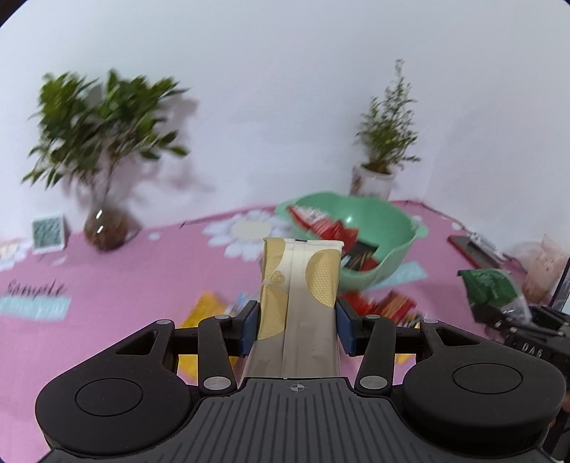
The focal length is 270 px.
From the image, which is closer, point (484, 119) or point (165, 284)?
point (165, 284)

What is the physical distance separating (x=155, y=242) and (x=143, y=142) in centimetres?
19.5

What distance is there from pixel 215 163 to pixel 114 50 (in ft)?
1.030

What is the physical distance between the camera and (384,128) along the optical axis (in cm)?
51.8

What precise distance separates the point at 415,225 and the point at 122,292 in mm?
459

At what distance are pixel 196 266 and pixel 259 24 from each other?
1.479 ft

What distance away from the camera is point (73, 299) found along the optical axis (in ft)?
0.989

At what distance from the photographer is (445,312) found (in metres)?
0.363

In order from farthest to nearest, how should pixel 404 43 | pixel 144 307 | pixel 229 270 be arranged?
1. pixel 404 43
2. pixel 229 270
3. pixel 144 307

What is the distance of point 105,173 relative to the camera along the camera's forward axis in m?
0.382

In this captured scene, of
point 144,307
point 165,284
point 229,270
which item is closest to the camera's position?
point 144,307

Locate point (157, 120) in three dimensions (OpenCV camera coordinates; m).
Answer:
(-0.241, -0.214, 0.391)

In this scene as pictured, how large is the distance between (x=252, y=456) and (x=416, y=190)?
0.828 m

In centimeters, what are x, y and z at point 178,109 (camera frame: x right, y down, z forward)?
(-21.1, -24.0, 40.9)

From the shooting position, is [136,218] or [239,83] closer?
[239,83]

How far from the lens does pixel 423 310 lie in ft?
1.198

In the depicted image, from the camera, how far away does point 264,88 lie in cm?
44.6

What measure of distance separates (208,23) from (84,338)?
0.534m

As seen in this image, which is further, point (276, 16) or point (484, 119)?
point (484, 119)

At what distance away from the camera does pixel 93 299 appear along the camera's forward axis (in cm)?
31.3

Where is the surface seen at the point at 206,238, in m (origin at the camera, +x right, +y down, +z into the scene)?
(-0.162, -0.005, 0.476)

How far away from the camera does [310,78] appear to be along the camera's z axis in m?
0.465

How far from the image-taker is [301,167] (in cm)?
57.5
